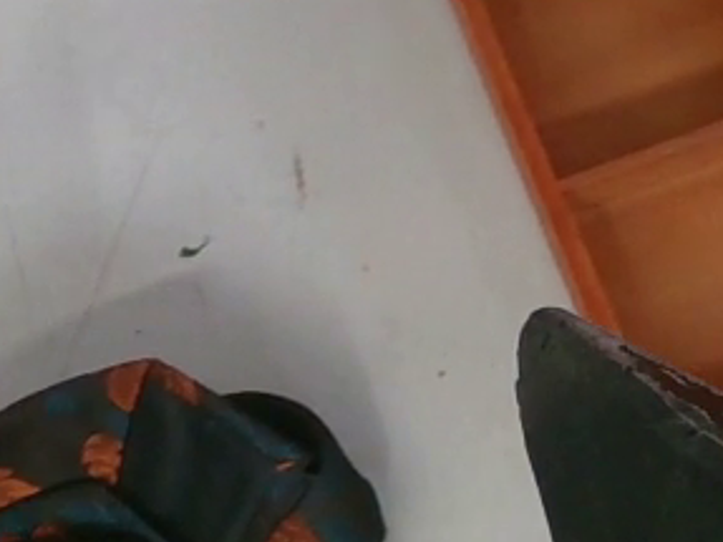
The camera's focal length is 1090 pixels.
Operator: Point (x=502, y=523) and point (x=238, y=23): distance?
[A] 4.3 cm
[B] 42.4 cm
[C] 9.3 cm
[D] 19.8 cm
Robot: D
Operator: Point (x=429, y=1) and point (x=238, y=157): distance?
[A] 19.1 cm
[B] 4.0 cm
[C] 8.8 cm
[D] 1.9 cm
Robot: C
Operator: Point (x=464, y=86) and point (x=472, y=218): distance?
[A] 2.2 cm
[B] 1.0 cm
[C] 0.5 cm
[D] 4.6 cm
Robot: D
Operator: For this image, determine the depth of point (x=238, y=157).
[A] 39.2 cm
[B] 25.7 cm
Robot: A
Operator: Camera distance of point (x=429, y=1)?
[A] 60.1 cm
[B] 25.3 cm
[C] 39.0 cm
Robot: C
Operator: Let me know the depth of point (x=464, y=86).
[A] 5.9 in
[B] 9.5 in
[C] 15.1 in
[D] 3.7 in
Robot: C
